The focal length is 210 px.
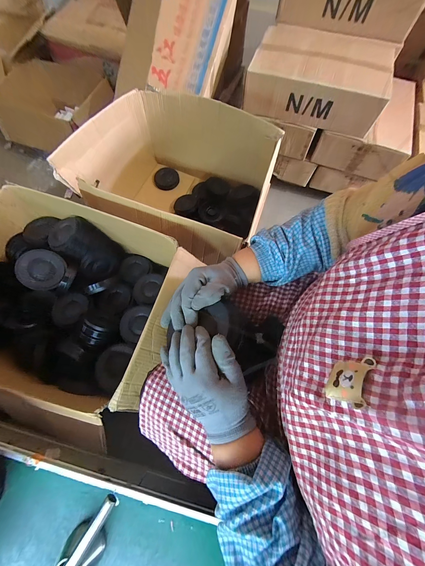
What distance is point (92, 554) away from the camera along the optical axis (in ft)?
1.110

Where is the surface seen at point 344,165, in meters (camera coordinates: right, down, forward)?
(0.776, -0.690, 1.265)

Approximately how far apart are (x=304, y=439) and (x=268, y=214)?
5.571 ft

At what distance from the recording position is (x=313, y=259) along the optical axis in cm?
34.5

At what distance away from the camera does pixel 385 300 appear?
0.622 ft

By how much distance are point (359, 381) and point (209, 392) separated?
15.0 cm

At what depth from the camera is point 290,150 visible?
4.112 ft

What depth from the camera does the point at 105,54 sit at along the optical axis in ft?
4.306

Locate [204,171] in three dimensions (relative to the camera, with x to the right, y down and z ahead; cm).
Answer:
(-3.9, -56.2, 108.9)

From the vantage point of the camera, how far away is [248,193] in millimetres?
1027

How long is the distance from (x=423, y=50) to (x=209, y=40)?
65.23 inches

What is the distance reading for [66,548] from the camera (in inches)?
13.64

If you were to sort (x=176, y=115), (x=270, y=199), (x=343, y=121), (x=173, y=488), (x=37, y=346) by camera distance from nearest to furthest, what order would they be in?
(x=173, y=488) < (x=37, y=346) < (x=176, y=115) < (x=343, y=121) < (x=270, y=199)

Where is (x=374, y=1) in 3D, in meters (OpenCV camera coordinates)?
(0.833, -1.444, 1.106)

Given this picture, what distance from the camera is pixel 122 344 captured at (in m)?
0.620

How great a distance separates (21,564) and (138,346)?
368 mm

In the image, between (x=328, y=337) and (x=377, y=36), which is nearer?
(x=328, y=337)

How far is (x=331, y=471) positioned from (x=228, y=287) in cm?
22.8

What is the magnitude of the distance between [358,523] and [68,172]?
1011mm

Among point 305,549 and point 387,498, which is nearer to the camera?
point 387,498

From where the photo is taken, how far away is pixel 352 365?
190 millimetres

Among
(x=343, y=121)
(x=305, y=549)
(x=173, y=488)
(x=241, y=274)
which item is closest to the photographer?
(x=305, y=549)

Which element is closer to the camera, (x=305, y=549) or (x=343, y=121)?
(x=305, y=549)
